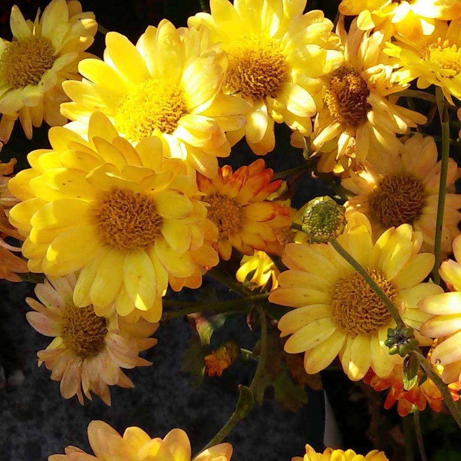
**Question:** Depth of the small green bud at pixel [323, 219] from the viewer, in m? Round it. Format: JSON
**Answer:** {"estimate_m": 0.22}

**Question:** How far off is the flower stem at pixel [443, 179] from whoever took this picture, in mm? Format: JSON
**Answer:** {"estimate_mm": 249}

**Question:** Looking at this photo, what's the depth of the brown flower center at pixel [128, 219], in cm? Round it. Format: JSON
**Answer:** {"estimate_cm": 24}

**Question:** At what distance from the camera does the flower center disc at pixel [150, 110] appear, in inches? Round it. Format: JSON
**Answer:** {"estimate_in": 10}

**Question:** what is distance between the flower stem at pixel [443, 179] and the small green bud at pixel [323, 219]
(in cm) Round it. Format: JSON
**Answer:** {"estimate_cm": 4}

